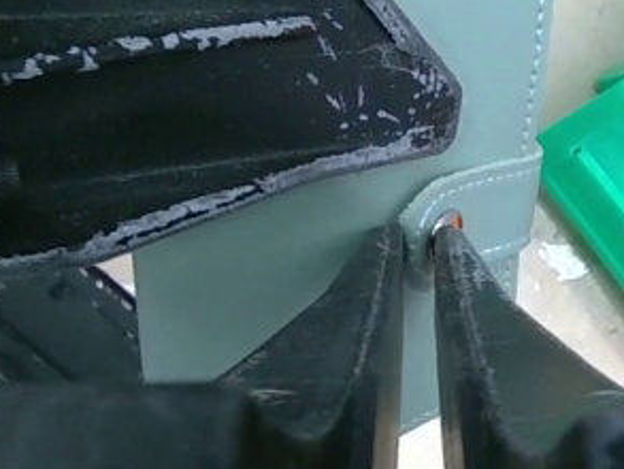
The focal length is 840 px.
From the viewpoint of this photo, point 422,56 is 12.6 cm away.
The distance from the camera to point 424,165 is 14.5 cm.
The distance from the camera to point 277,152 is 12.1 cm.
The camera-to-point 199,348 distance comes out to 14.4 cm.
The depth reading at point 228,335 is 14.5 cm.
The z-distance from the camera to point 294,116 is 11.9 cm.
